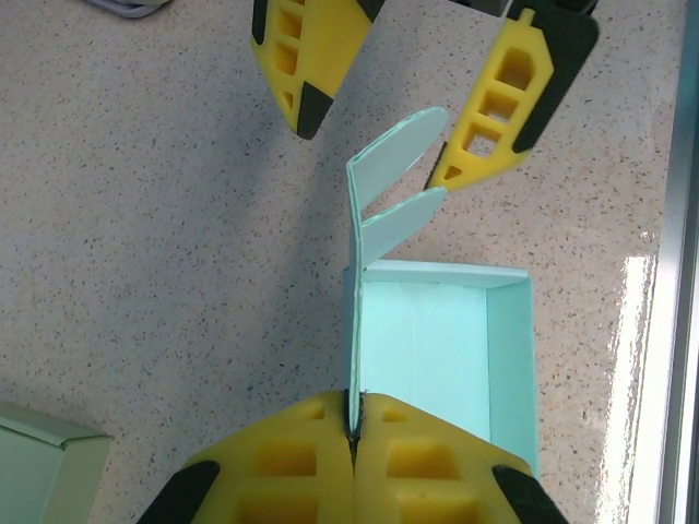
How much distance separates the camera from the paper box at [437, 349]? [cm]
around 27.1 centimeters
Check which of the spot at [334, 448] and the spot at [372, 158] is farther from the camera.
the spot at [372, 158]
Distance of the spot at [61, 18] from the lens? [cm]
around 46.1 centimeters
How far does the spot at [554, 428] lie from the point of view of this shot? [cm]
around 26.8 centimeters
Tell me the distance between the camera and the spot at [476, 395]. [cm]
around 27.2 centimeters
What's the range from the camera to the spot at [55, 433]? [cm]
around 29.5 centimeters
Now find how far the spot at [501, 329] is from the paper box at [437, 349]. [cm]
around 4.3 centimeters
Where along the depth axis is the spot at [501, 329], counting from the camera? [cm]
around 26.8 centimeters
